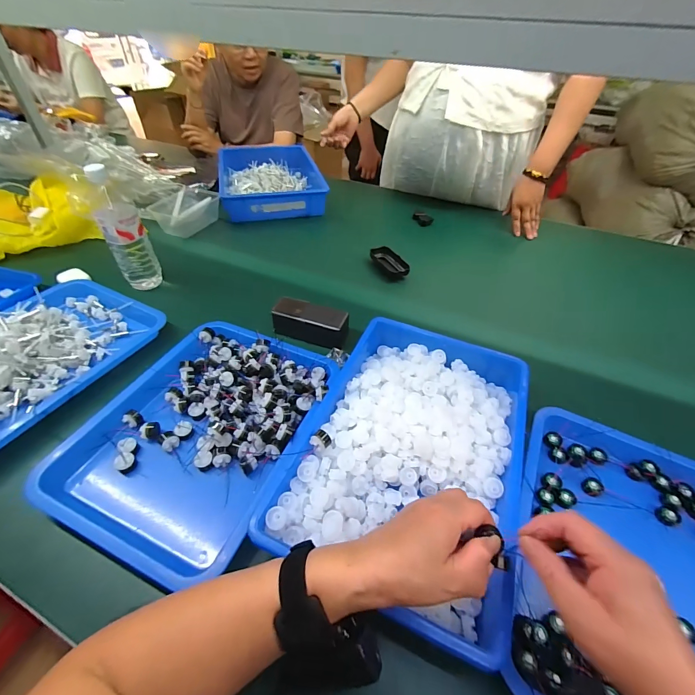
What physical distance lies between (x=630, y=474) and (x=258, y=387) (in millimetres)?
511

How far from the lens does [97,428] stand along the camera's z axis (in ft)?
1.433

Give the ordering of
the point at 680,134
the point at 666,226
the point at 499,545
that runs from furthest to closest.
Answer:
the point at 666,226 > the point at 680,134 > the point at 499,545

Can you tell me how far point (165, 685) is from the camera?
22.1cm

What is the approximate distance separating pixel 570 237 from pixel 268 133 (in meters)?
1.135

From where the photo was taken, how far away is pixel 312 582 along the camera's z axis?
0.244m

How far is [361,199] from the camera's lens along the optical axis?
1.061m

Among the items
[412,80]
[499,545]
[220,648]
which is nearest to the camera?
[220,648]

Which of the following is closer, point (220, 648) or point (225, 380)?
point (220, 648)

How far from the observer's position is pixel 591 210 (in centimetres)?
182.3

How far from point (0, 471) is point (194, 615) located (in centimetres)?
39.0

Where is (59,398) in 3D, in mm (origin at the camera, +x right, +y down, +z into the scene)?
(-410, 73, 479)

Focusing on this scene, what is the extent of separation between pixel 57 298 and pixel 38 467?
0.370 meters

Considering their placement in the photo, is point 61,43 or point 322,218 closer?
point 322,218

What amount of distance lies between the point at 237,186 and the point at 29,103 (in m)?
0.690

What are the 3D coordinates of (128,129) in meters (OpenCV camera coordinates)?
(-1.196, -1.190, 1.839)

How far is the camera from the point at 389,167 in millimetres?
1104

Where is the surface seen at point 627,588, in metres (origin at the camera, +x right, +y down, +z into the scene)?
(0.176, 0.151, 0.211)

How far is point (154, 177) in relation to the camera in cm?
96.8

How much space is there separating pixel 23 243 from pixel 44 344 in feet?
1.409

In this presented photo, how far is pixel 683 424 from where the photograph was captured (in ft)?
1.696

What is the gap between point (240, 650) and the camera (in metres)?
0.239
